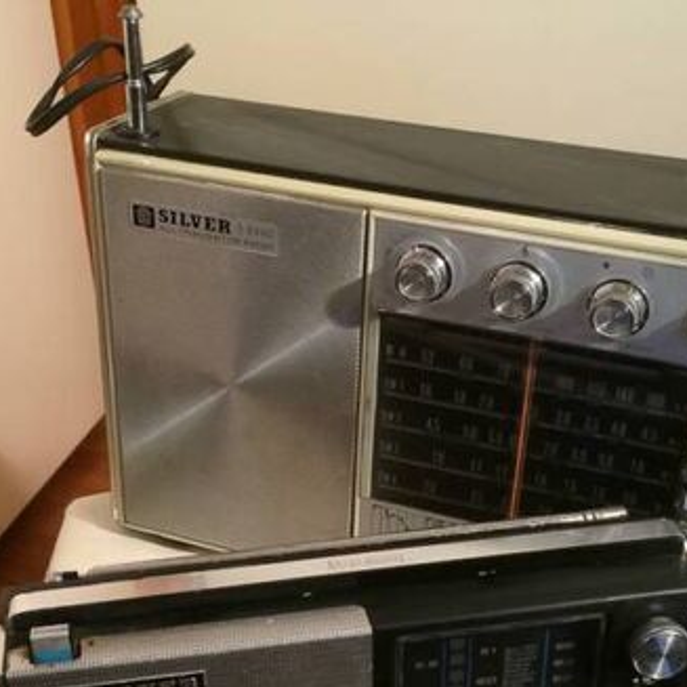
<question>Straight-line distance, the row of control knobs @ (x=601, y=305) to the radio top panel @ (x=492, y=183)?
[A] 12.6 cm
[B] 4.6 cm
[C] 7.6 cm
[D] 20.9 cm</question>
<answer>C</answer>
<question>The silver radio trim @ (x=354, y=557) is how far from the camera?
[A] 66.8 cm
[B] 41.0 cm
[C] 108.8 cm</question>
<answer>A</answer>
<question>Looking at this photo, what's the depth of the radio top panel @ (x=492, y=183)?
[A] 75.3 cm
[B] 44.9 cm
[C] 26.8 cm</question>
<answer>A</answer>
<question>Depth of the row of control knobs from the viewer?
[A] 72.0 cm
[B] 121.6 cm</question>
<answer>A</answer>
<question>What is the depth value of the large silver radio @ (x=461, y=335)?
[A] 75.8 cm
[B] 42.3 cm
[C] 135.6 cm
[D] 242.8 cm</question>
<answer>A</answer>
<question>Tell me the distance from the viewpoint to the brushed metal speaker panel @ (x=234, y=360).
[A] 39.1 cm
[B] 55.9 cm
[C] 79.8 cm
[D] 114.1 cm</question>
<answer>C</answer>
